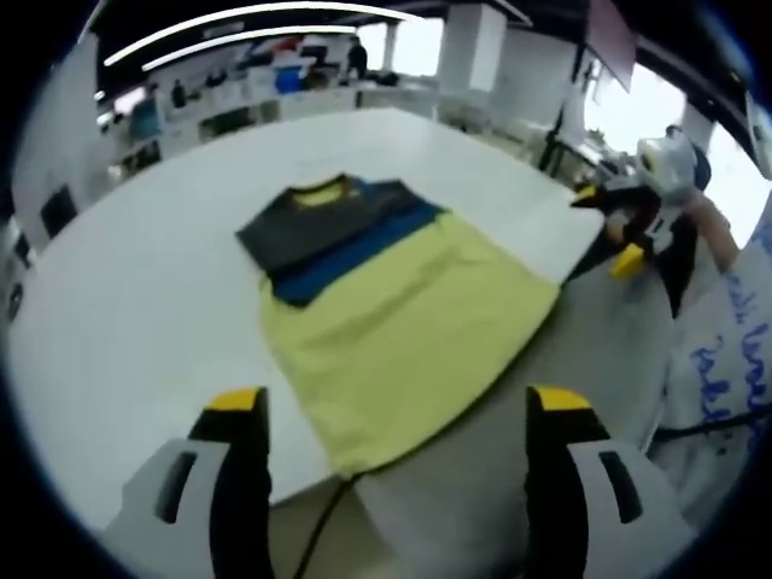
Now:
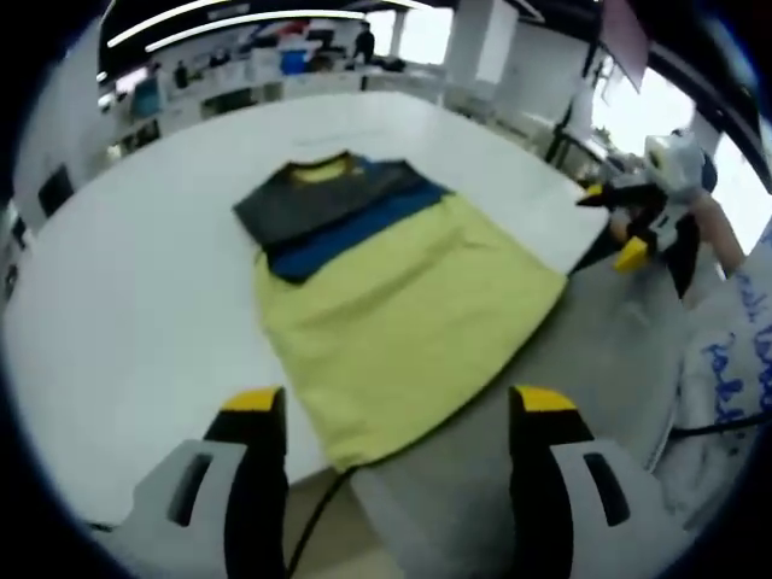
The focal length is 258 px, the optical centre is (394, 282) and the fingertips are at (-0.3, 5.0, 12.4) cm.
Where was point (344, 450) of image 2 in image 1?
[349, 458]
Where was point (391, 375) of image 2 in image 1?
[392, 388]
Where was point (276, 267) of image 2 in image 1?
[280, 291]
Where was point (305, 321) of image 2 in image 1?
[309, 340]
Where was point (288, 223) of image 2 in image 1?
[290, 248]
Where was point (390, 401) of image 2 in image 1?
[391, 411]
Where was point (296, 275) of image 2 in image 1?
[299, 299]
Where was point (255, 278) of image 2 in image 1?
[260, 302]
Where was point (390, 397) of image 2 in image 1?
[391, 408]
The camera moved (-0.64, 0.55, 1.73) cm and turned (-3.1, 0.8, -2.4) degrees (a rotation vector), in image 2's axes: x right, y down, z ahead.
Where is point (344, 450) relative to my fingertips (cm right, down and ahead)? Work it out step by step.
In image 1: (349, 458)
Lens distortion: too large to triangulate
Depth by eye ≈ 16.4 cm
Right of the camera ≈ -3.9 cm
Down from the camera ≈ 12.8 cm
From the fingertips = (right, down, depth) - fingertips = (-3.9, 12.8, 16.4) - (-0.3, 5.0, 12.4) = (-3.6, 7.8, 4.0) cm
Would closing now pinch that exact spot? no
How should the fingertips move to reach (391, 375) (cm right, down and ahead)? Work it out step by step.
In image 1: (392, 388)
Lens distortion: small
With the camera's turn undone = (392, 388) rotated by (3.1, -0.8, 2.4) degrees = (384, 372)
Parallax in x = 384 - 391 = -7 px, too small to triangulate
Depth by eye ≈ 21.6 cm
Right of the camera ≈ -0.3 cm
Down from the camera ≈ 8.1 cm
From the fingertips = (right, down, depth) - fingertips = (-0.3, 8.1, 21.6) - (-0.3, 5.0, 12.4) = (0.0, 3.1, 9.2) cm
Would closing now pinch that exact spot? no
